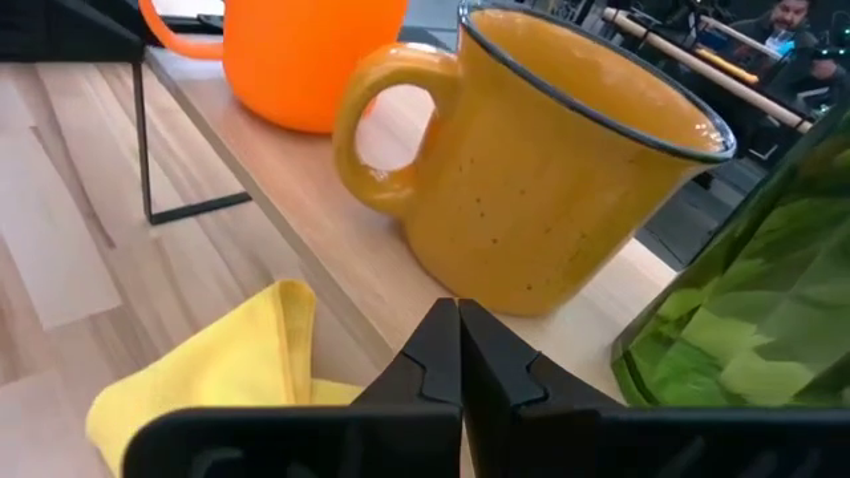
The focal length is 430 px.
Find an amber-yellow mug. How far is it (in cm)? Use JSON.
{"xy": [567, 138], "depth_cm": 13.7}
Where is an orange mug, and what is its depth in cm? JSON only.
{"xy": [290, 52], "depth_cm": 19.7}
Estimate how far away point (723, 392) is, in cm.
15.1
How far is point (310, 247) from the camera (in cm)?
18.2
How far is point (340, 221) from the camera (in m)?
0.20
